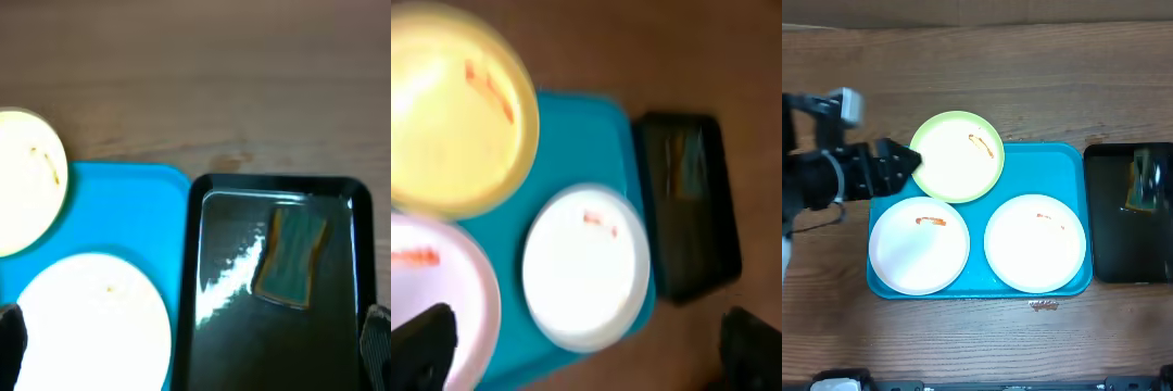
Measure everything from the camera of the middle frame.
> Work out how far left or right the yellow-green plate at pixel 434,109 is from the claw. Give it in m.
Something like 0.145m left.
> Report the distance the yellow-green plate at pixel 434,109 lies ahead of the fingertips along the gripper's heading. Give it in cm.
26.0cm.
